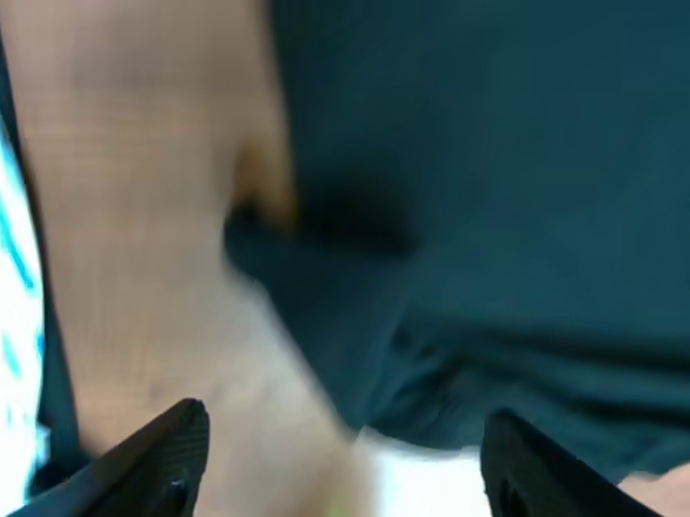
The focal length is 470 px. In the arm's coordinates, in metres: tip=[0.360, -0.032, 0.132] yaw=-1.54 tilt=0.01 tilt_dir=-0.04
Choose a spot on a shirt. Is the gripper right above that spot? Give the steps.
Shirt: pixel (535, 187)
Going straight down, the gripper lands at: (346, 202)
Offset right in the picture ≈ 0.088 m
Offset up in the picture ≈ 0.009 m
Picture right, in the arm's axes = (cos(yaw), sin(yaw)) = (cos(-1.54), sin(-1.54)) = (0.031, -1.000)
Picture up, in the arm's axes = (-sin(yaw), cos(yaw)) = (1.000, 0.031)
Move = offset right × picture right + offset up × picture up = 0.088 × (0.031, -1.000) + 0.009 × (1.000, 0.031) = (0.012, -0.088) m
Target = tip + move = (0.360, -0.032) + (0.012, -0.088) = (0.372, -0.120) m
Distance to move = √(0.012² + (-0.088)²) = 0.089 m
Lined up (within 0.02 m)? 0.089 ≥ 0.02, so no
